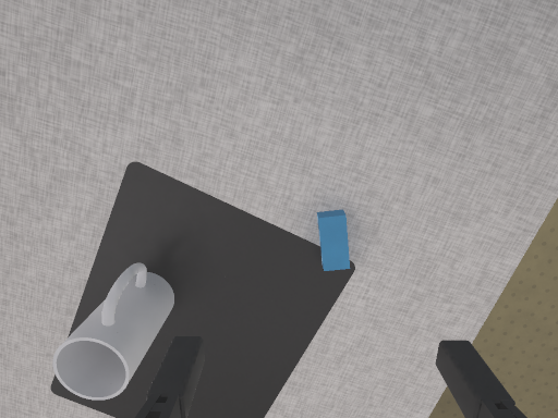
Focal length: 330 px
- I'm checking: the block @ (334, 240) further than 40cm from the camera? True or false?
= False
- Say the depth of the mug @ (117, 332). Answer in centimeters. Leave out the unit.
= 28.6
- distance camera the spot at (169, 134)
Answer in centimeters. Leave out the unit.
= 33.5
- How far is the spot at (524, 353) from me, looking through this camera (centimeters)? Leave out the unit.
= 131.7
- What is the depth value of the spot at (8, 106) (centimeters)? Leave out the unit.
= 33.2
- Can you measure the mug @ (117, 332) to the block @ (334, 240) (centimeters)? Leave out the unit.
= 21.7
